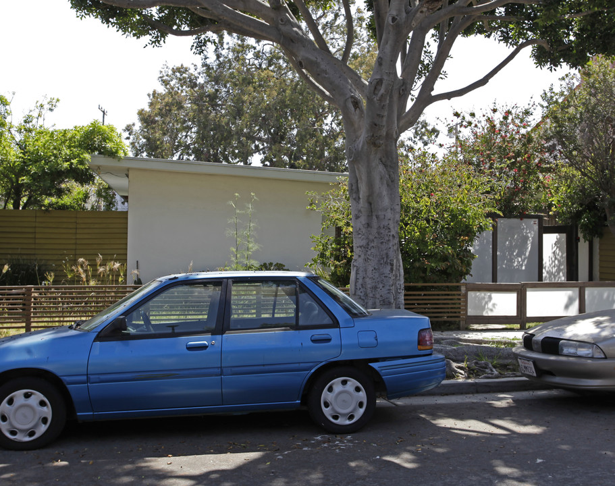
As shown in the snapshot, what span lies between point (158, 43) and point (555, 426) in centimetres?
951

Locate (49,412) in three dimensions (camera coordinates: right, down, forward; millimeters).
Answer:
(-2287, 1500, 5406)

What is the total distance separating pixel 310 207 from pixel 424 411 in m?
7.11

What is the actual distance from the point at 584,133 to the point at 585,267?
13.2ft

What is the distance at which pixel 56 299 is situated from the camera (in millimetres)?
11047

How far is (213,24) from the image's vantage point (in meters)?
10.9

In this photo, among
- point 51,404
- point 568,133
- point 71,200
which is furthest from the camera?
point 71,200

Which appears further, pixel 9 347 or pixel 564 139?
pixel 564 139

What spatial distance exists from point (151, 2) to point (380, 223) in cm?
486

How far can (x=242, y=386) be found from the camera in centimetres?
568

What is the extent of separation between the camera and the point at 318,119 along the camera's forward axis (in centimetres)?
3011

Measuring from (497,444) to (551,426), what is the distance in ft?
3.19

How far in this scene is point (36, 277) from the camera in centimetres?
1426

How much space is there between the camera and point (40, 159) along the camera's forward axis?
17.1m

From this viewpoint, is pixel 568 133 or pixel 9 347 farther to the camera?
pixel 568 133

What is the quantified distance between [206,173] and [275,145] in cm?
1507

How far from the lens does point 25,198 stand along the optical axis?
64.4 ft

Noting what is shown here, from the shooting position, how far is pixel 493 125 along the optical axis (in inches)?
722

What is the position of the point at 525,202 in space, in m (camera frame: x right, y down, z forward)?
(6.00, -1.12, 16.77)

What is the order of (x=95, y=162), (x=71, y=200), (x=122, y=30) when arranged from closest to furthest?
(x=122, y=30), (x=95, y=162), (x=71, y=200)

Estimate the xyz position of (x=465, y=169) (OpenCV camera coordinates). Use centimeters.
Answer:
(339, -157, 1310)

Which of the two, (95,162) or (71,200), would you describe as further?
(71,200)

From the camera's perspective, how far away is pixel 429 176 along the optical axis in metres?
12.5
